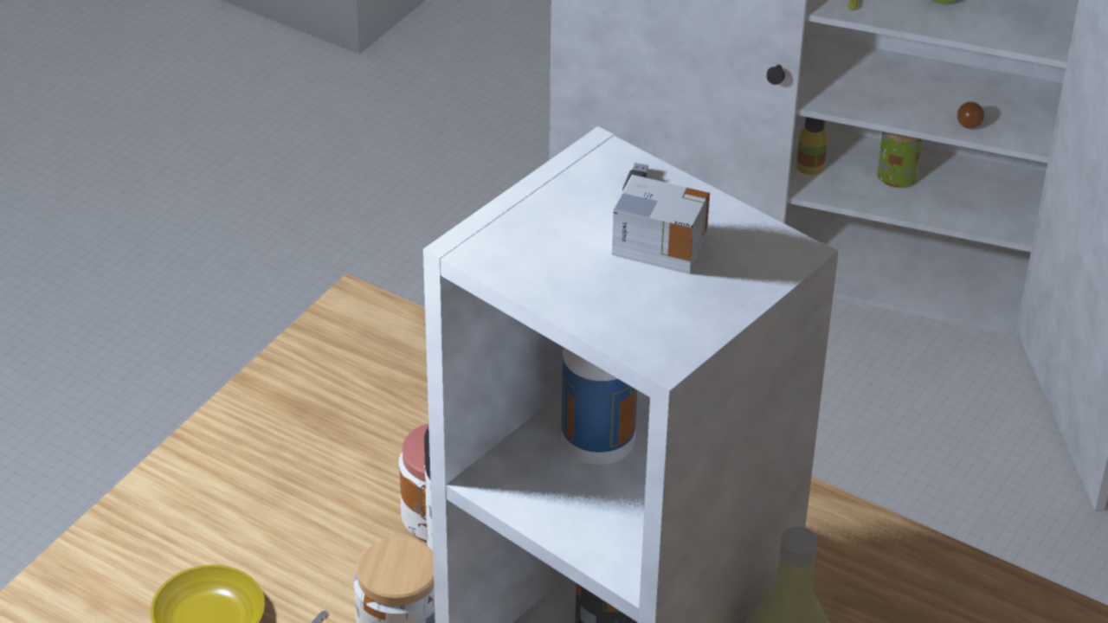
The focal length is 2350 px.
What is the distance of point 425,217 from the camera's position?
3.807 meters

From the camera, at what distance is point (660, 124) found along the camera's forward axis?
353.8 cm

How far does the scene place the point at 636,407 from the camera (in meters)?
2.099

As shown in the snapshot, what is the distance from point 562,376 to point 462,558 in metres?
0.186

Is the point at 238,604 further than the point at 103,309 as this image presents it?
No

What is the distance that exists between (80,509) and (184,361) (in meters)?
0.329

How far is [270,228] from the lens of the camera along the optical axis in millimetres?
3782

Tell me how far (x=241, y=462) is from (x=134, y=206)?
147.8cm

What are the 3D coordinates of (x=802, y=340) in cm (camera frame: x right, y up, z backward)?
(19.9, -2.3, -189.1)

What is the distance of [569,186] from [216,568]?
1.993ft

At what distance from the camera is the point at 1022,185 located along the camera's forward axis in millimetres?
3602

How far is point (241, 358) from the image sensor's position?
3.548 metres

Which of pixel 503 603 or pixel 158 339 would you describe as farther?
pixel 158 339

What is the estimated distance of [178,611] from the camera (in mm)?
2264

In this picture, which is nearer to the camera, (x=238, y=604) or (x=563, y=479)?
(x=563, y=479)

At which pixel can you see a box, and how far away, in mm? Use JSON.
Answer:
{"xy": [660, 223], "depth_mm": 1822}

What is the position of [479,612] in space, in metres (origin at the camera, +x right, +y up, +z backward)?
(-0.069, -0.279, -2.178)

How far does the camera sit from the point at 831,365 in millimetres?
3552
